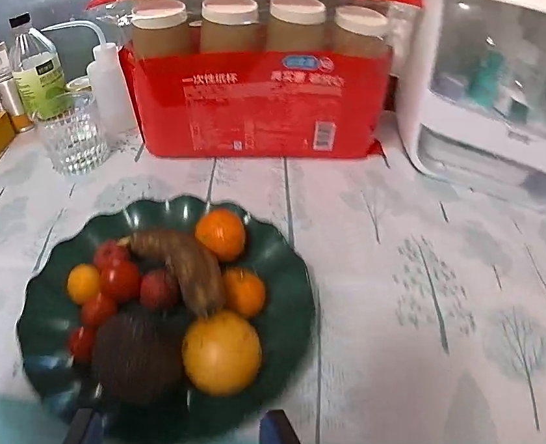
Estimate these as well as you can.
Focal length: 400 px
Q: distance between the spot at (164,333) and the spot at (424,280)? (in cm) 24.8 cm.
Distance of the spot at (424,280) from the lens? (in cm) 36.2 cm.
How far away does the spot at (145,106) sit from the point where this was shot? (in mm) 418 mm.
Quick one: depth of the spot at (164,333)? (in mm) 249 mm.
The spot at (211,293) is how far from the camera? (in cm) 25.5 cm.
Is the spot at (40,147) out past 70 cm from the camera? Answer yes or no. No.
